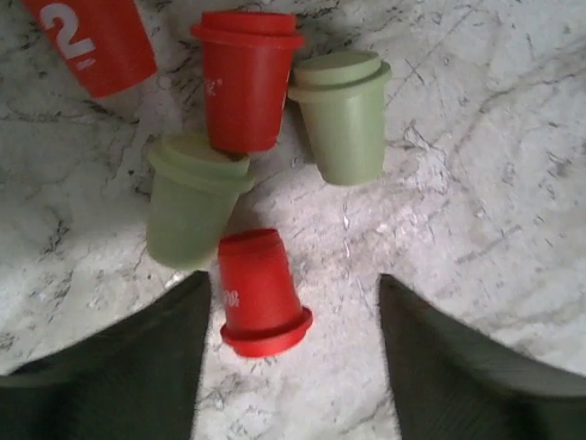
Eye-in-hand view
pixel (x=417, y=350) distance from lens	9.6 cm
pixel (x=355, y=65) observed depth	14.9 cm
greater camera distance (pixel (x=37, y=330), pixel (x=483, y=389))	pixel (x=37, y=330)
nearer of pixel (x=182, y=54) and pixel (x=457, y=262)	pixel (x=182, y=54)
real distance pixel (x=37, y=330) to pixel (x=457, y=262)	18.4 cm
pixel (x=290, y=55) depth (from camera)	14.9 cm
